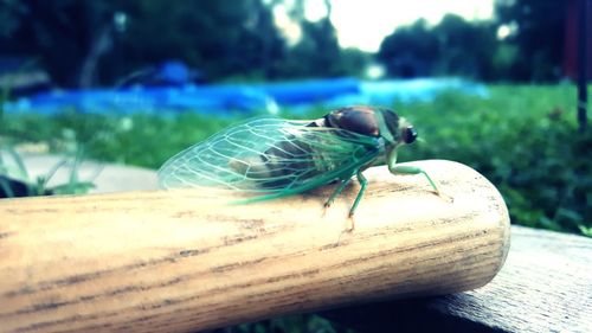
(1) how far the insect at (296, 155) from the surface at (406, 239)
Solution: 26 mm or so.
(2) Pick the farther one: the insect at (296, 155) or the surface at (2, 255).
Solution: The insect at (296, 155) is further away.
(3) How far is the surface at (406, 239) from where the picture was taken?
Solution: 186 mm, roughly.
